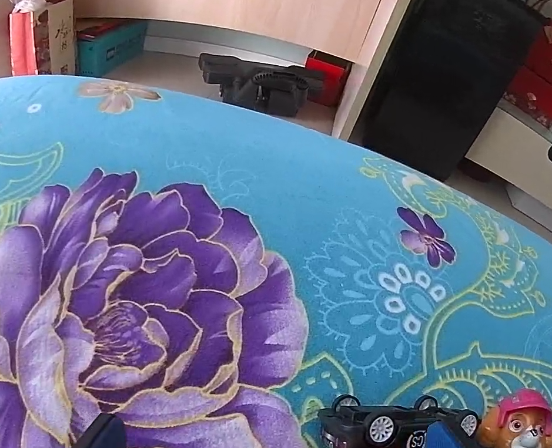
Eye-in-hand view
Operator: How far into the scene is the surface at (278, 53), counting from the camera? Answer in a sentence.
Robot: The camera is 53.2 inches from the surface at (278, 53).
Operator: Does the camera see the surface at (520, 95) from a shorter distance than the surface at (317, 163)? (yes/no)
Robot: No
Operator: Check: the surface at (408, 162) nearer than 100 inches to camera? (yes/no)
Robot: Yes
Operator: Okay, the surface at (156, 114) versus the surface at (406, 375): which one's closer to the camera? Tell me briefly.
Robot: The surface at (406, 375), it seems.
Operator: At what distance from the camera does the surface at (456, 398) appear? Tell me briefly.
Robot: Estimated at 6.1 inches.
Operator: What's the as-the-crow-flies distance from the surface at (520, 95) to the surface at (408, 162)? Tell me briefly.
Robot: Looks like 21.4 inches.
